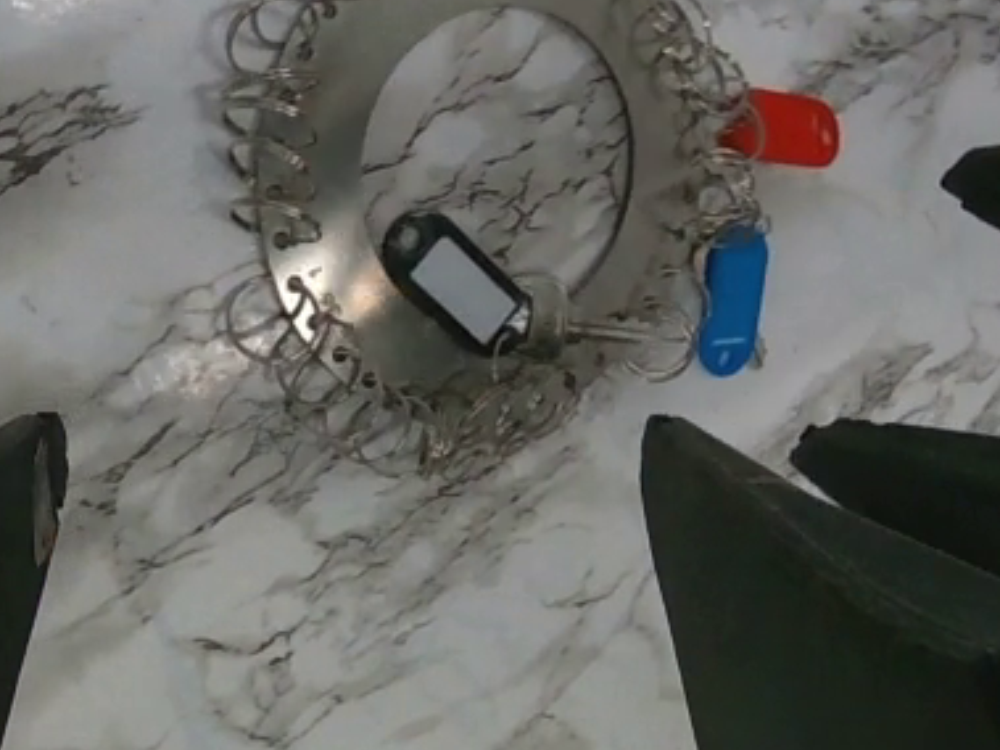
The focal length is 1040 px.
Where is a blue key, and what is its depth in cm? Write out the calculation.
Position in the image: (729, 336)
Edge pixels: (724, 377), (740, 230)
Size in pixels = √((740 - 724)² + (377 - 230)²) = 148 px
True size ≈ 4.7 cm
Distance = focal length · true size / size in pixels = 1040 · 4.7 / 148 = 33.0 cm
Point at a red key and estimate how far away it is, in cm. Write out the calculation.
Position in the image: (792, 125)
Edge pixels: (777, 163), (787, 92)
Size in pixels = √((787 - 777)² + (163 - 92)²) = 72 px
True size ≈ 2.2 cm
Distance = focal length · true size / size in pixels = 1040 · 2.2 / 72 = 31.8 cm
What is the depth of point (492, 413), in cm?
29.3
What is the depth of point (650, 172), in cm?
30.0
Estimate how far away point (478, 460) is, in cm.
29.6
